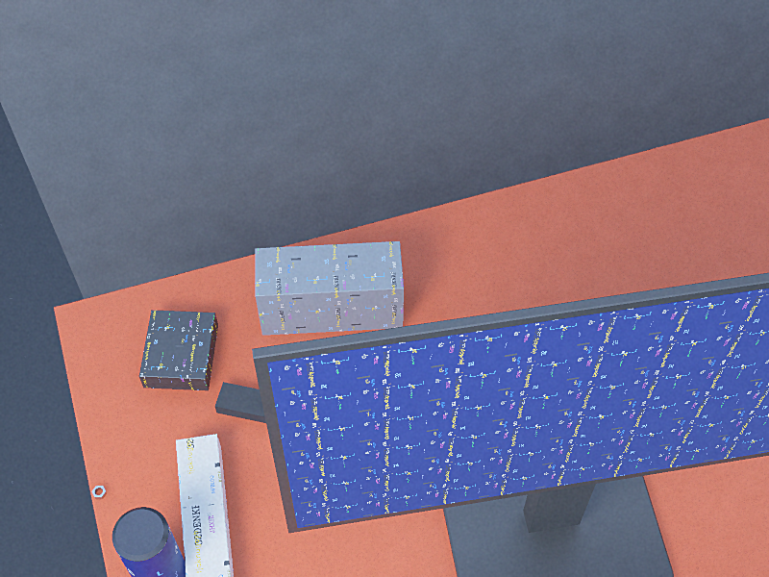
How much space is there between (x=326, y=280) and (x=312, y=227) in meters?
0.660

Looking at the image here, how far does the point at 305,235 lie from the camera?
1936 millimetres

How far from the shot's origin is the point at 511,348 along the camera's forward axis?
2.699 feet

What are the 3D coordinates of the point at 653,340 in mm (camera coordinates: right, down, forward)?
(200, 39, 850)

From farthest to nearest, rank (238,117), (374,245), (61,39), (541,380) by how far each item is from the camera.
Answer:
1. (238,117)
2. (61,39)
3. (374,245)
4. (541,380)

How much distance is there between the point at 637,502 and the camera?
1.217m

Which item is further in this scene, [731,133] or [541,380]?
[731,133]

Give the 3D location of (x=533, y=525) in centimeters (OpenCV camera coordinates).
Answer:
(15.4, 24.5, 118.2)

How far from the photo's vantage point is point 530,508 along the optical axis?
1171mm

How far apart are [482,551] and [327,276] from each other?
1.122ft

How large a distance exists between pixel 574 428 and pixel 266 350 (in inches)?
12.33

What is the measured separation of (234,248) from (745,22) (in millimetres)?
906

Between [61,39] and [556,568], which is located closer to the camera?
[556,568]

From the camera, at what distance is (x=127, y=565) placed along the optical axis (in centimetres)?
108.4

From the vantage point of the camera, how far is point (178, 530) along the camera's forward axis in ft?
3.973

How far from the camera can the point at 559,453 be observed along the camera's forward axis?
1.004m

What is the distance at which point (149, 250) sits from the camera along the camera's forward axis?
1.835m
